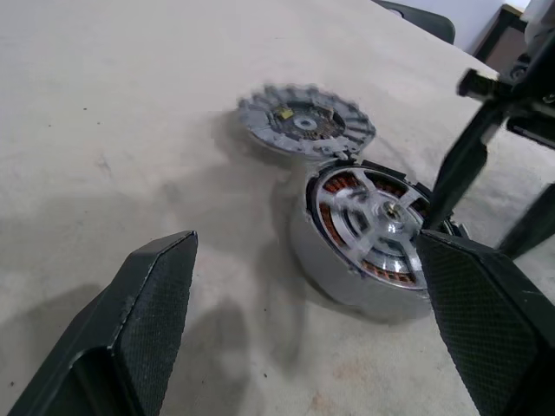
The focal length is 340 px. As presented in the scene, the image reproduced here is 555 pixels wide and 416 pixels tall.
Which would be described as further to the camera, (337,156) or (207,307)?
(337,156)

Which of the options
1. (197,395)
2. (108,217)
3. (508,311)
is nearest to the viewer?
(508,311)

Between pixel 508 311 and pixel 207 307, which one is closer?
pixel 508 311

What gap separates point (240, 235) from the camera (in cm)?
17.1

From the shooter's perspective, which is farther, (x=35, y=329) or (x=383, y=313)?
(x=383, y=313)

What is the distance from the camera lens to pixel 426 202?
0.193m

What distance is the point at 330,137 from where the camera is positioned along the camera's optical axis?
0.226 meters

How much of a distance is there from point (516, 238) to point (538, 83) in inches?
2.72

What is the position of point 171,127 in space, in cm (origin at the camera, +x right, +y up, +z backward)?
(-6.8, 5.3, -21.6)

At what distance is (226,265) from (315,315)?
45 millimetres

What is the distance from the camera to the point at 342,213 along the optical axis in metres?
0.167

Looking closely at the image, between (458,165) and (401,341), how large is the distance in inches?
3.46

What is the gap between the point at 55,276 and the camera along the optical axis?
0.132 m

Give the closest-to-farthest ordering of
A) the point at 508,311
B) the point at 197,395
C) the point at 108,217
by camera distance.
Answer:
the point at 508,311
the point at 197,395
the point at 108,217

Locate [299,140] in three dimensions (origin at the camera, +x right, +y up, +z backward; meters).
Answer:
(0.013, 0.045, -0.217)

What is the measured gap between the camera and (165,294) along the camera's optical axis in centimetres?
7.9

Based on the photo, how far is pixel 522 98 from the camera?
154 mm

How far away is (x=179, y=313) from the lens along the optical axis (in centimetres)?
9.5

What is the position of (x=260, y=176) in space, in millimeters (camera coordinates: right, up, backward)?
(-11, 21, -207)

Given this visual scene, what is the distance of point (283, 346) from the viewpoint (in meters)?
0.138

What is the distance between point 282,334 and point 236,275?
0.108 ft

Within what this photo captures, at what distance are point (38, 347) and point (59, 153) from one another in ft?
0.338

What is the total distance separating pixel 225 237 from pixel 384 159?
154 millimetres
